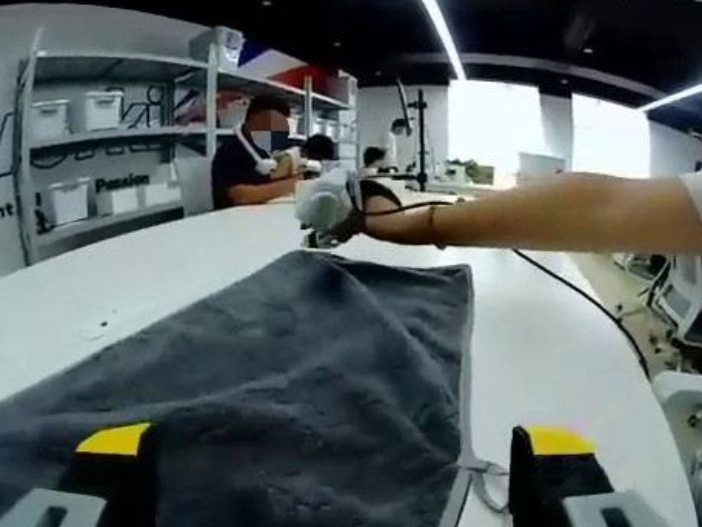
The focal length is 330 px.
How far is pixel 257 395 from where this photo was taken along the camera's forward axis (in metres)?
0.21

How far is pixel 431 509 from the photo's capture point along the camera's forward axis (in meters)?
0.13

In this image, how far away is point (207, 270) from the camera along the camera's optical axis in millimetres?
494

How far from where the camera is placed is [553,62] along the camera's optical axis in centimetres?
396.5

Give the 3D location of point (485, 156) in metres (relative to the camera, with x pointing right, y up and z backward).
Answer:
(2.580, 2.077, -5.639)

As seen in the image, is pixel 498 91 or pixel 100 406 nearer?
pixel 100 406

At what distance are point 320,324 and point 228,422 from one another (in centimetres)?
14.9

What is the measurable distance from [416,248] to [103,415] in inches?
22.85

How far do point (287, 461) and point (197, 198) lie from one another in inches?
66.19

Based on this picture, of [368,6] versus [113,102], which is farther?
[368,6]

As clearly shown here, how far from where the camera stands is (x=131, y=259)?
0.56m

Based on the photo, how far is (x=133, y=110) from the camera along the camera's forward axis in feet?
7.01

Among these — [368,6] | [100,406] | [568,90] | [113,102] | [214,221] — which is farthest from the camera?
[568,90]

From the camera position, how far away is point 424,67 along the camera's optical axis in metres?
5.23

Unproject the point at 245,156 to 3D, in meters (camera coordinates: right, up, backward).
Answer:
(-0.496, 0.512, -1.430)

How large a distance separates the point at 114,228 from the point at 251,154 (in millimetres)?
1555

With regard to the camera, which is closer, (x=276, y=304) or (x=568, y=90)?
(x=276, y=304)

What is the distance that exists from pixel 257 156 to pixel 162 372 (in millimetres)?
1369

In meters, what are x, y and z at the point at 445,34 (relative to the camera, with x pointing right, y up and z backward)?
(1.122, 2.717, -3.032)

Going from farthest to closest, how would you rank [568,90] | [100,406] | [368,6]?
[568,90] > [368,6] > [100,406]

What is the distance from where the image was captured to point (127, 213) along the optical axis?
1754 mm

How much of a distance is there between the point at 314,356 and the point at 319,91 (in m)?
5.44

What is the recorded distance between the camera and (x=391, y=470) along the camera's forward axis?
0.499 ft
